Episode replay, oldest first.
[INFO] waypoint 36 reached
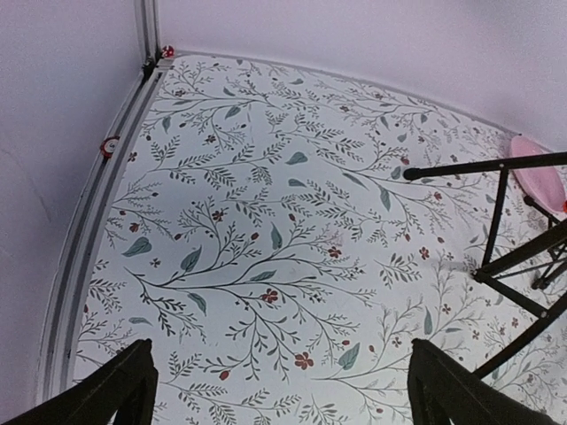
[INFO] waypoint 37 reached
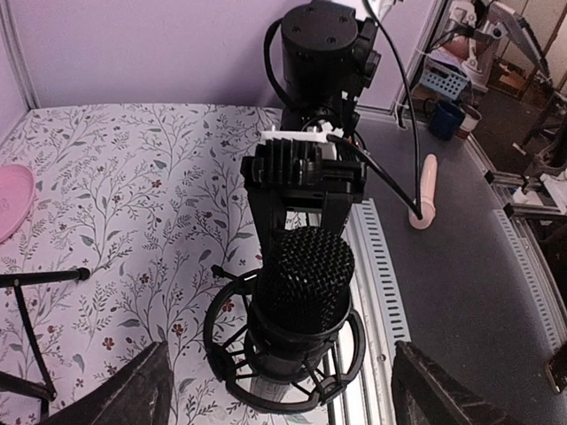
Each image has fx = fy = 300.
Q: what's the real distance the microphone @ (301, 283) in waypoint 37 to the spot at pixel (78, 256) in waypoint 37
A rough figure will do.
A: Roughly 41 centimeters.
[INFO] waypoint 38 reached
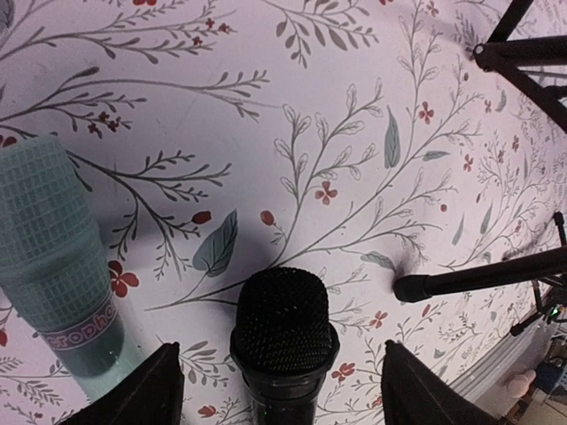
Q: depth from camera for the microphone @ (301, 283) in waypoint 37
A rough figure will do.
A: 11 centimeters.
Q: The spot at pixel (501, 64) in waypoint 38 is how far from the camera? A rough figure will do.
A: Its depth is about 14 centimeters.
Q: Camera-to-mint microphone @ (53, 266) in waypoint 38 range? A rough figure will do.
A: Roughly 7 centimeters from the viewpoint.
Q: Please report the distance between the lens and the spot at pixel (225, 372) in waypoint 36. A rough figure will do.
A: 26 centimeters, roughly.
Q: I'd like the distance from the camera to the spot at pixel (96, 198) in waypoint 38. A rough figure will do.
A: Depth: 11 centimeters.
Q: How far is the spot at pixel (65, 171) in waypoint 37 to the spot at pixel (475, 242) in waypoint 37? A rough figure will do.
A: My estimate is 82 centimeters.
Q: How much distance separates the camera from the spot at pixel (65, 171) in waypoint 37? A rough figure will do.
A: Somewhere near 48 centimeters.
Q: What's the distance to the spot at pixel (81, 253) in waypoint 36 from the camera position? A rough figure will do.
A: Close to 29 centimeters.
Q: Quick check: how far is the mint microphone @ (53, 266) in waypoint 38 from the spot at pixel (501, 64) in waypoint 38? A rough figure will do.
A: Roughly 24 centimeters.
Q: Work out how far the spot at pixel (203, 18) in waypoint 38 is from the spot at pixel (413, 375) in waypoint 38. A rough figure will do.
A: approx 15 centimeters
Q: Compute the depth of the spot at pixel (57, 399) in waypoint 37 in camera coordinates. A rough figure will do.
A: The depth is 25 centimeters.
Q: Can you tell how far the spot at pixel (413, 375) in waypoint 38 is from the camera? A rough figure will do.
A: 7 centimeters from the camera.
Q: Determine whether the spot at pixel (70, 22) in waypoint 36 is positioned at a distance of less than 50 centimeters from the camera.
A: Yes
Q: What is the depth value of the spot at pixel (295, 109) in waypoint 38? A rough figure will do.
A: Around 14 centimeters.
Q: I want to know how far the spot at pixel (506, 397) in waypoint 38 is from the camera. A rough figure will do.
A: About 49 centimeters from the camera.
